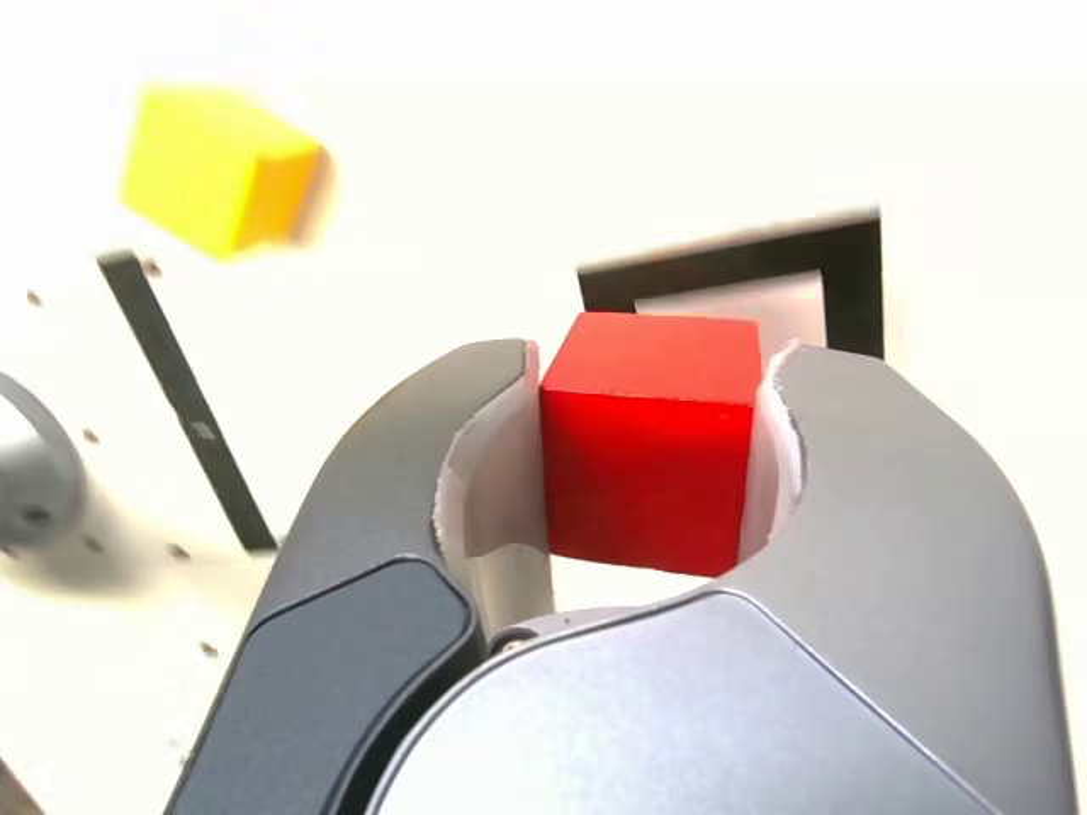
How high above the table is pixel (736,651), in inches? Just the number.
7.2

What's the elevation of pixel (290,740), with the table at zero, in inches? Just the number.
7.6

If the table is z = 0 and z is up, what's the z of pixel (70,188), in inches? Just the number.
0.0

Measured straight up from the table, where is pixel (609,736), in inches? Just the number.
7.5

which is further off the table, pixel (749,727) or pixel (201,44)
pixel (749,727)

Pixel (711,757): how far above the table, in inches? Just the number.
7.5

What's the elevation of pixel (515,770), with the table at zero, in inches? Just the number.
7.6

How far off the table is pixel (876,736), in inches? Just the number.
7.4

